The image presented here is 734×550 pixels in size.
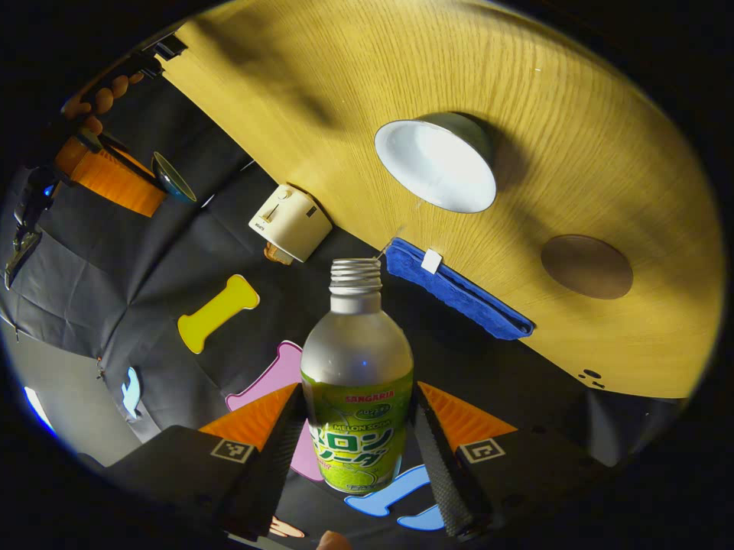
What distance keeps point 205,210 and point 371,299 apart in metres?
0.782

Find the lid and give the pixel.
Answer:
[173, 177]

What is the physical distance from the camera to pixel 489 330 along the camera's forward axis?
0.398 meters

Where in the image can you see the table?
(603,137)

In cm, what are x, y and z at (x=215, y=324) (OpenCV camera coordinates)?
(-39.0, 14.2, 53.9)

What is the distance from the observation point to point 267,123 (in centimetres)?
25.1

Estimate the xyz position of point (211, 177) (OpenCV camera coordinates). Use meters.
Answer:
(-0.417, -0.301, 0.521)

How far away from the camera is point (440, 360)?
41.3cm

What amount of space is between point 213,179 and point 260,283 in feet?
1.163

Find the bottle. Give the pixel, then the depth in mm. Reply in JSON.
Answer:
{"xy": [357, 382], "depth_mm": 96}

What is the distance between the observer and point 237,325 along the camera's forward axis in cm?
52.7

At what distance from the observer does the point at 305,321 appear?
51.2 centimetres

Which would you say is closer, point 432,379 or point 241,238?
point 432,379

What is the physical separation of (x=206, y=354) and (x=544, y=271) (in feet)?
2.250

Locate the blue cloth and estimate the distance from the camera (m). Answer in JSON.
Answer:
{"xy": [454, 289], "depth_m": 0.359}

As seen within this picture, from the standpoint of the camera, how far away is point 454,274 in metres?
0.342

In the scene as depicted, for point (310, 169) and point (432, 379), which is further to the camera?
point (432, 379)

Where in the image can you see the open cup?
[436,162]

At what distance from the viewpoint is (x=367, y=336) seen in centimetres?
10.8

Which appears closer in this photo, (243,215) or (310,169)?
(310,169)

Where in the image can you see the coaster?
[586, 266]

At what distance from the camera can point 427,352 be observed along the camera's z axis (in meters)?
0.426

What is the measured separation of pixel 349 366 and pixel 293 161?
36.1cm
